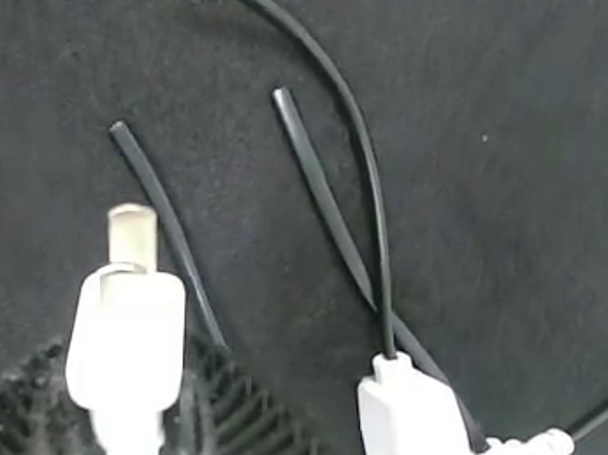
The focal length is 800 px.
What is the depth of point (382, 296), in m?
0.227
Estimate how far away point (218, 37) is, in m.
0.204
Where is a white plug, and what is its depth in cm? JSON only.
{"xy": [125, 339], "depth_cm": 12.0}
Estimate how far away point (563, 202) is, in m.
0.242
